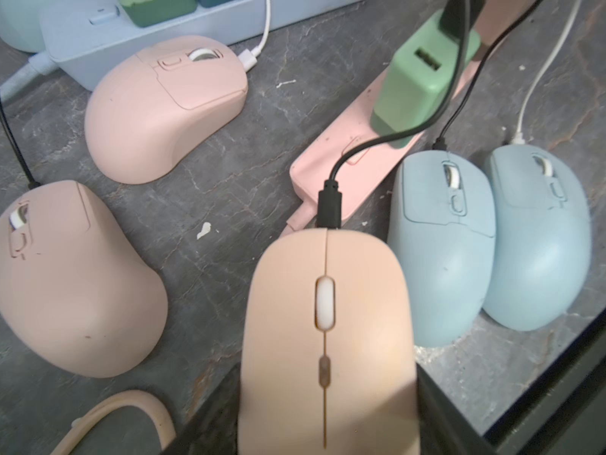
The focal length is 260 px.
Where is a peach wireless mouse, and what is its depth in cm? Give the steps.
Pixel: (162, 101)
Opposite edges: (93, 159), (228, 47)
Span in the image = sqrt((228 - 93)^2 + (159 - 47)^2) = 175 px
True span: about 10.6 cm
Distance from the camera = focal length * true span / span in the image = 260 * 10.6 / 175 = 15.7 cm
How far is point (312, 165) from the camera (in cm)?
14.7
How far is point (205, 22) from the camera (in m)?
0.171
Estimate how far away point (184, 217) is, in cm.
16.5
